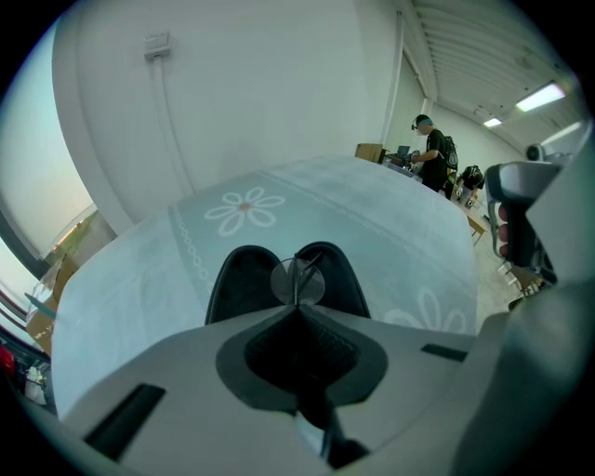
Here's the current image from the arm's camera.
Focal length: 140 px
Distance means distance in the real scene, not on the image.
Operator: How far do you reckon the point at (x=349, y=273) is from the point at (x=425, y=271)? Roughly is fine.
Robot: Somewhere around 0.16 m.
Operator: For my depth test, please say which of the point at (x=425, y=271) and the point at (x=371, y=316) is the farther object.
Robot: That's the point at (x=425, y=271).
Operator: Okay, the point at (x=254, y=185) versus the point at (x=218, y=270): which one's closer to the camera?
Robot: The point at (x=218, y=270) is in front.
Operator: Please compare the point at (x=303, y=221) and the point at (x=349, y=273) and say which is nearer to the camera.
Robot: Should be the point at (x=349, y=273).
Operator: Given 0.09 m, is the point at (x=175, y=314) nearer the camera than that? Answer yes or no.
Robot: No.
